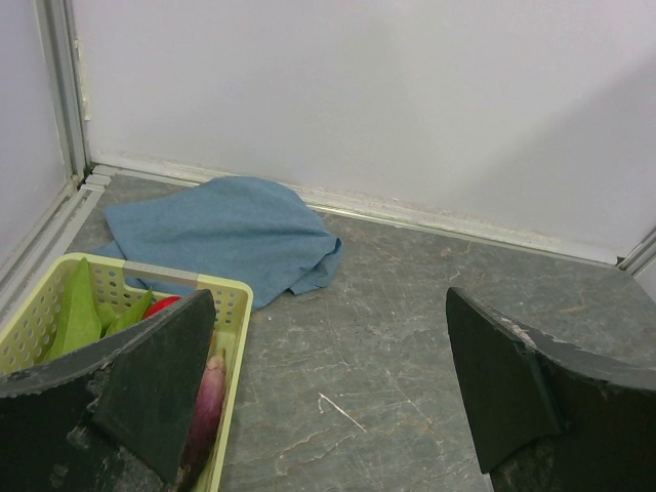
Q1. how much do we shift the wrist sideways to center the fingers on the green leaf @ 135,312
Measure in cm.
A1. 20.7cm left

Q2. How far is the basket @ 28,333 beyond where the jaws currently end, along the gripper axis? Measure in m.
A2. 0.102m

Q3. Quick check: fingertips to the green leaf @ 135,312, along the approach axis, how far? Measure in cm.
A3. 13.6cm

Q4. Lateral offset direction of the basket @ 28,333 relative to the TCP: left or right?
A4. left

